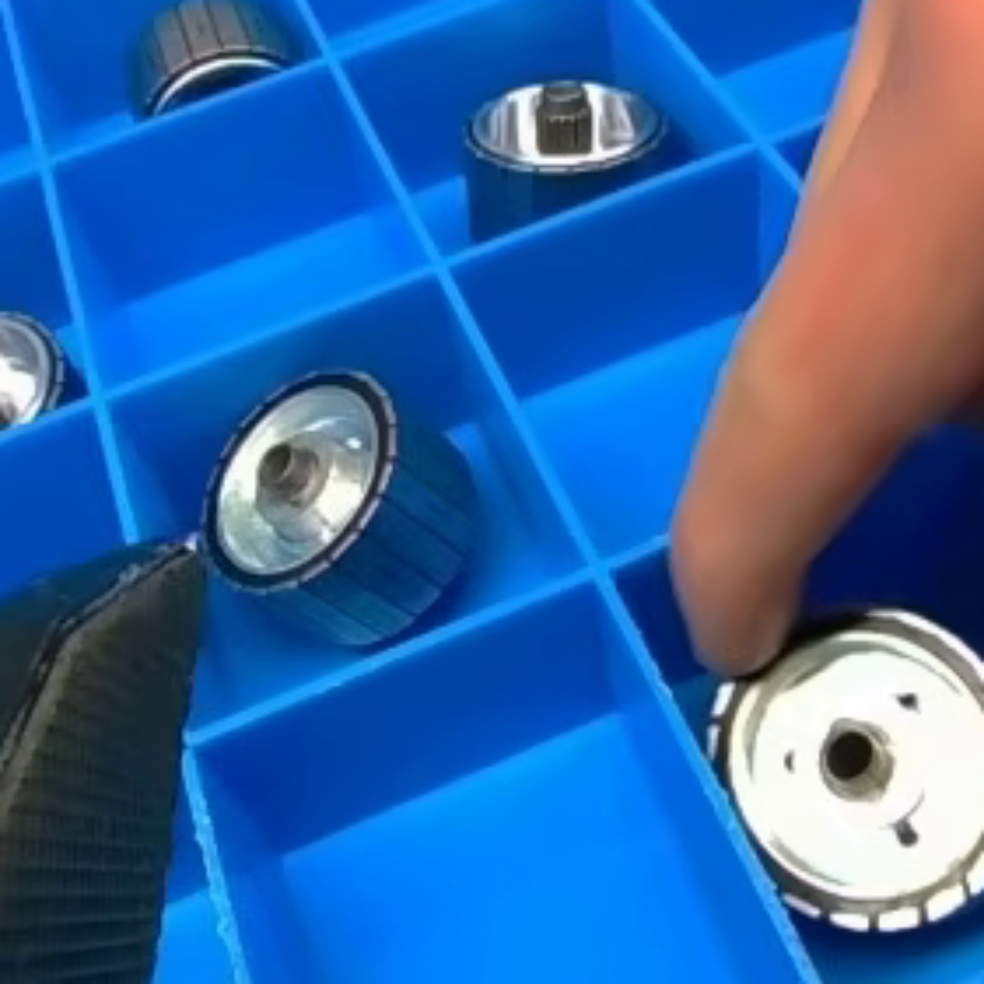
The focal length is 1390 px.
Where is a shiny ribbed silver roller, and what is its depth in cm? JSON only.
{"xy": [215, 43], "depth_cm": 24.0}
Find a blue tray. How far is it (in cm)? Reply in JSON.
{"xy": [488, 961], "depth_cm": 16.9}
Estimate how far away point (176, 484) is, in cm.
20.1
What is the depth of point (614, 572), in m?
0.162
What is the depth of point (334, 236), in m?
0.250
